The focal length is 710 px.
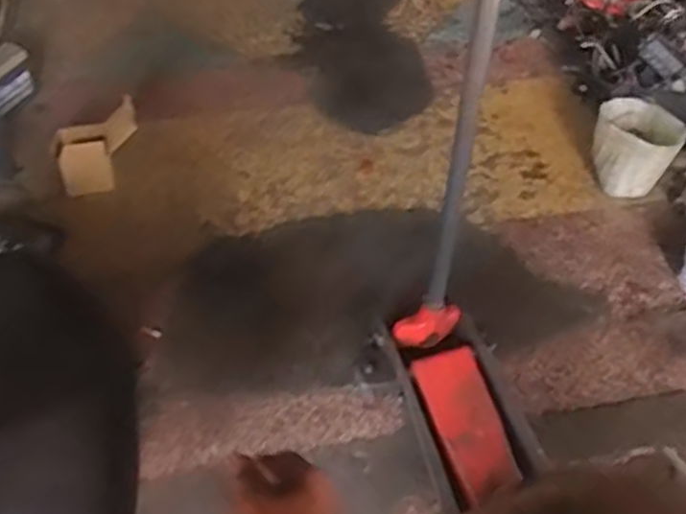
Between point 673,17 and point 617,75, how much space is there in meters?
0.209

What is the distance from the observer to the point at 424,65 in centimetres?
210.3

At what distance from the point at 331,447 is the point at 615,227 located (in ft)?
2.967

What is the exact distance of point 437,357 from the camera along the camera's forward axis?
139.1cm

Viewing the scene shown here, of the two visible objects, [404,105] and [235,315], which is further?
[404,105]

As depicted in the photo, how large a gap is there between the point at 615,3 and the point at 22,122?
1813 millimetres

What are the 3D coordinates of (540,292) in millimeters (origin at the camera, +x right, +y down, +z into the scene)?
(474, 85, 1740)

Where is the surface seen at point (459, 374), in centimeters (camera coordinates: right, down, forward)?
(21.8, 22.1, 136.5)

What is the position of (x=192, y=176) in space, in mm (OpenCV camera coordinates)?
(-393, -209, 1829)

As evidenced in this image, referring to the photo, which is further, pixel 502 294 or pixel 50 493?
pixel 502 294

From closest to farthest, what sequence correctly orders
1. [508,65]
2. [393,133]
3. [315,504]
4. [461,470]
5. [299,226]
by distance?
1. [315,504]
2. [461,470]
3. [299,226]
4. [393,133]
5. [508,65]

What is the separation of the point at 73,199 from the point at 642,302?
1.386 meters

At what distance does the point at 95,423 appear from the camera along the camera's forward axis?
1047 millimetres

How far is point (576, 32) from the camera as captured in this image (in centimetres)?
229.3

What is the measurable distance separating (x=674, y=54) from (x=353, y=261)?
3.225 feet

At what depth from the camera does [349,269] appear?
170.8 cm

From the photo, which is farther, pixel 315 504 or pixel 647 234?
pixel 647 234

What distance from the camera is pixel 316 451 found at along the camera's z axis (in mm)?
1423

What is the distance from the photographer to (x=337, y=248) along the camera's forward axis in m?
1.750

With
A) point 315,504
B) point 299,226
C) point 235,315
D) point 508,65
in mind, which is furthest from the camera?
point 508,65

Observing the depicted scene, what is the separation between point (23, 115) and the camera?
6.759ft

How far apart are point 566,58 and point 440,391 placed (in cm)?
138.0

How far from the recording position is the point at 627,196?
1.845 meters
